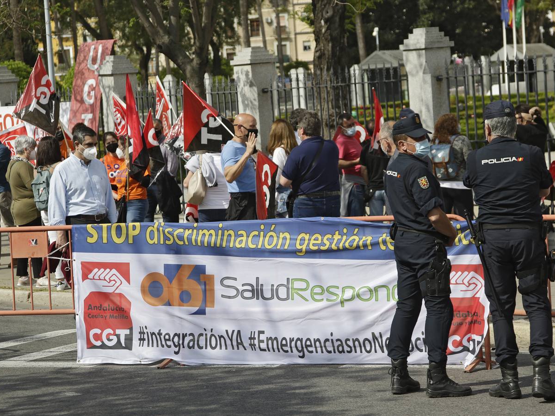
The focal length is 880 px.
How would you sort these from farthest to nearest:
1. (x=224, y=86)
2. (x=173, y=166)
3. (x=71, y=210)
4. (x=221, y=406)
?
(x=224, y=86), (x=173, y=166), (x=71, y=210), (x=221, y=406)

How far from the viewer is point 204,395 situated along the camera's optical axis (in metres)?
6.04

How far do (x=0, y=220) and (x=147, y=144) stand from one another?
3.87 m

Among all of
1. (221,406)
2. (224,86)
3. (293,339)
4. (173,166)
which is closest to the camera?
(221,406)

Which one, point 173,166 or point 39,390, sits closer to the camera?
point 39,390

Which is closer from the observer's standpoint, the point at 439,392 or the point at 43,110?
the point at 439,392

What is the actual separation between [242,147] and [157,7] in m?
6.78

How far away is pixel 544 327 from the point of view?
5.62m

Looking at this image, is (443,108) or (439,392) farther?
(443,108)

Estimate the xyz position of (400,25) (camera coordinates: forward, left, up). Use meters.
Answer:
(61.17, -8.52, 12.69)

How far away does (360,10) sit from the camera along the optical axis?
16.7 meters

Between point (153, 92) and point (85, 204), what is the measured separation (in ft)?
24.1

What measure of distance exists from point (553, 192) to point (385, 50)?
50797 millimetres

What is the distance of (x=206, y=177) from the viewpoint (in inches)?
359

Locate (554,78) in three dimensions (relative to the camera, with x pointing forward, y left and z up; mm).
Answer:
(10492, -3306, 1541)

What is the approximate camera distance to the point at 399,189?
5836mm

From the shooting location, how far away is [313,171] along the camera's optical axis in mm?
8677

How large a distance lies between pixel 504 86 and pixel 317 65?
2041 cm

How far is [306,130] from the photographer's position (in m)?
8.70

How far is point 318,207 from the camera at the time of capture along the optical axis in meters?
8.79

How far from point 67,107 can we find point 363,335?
1075cm

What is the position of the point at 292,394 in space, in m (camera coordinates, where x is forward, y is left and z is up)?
(5.96, -0.10, -1.26)

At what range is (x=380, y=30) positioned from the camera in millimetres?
61028
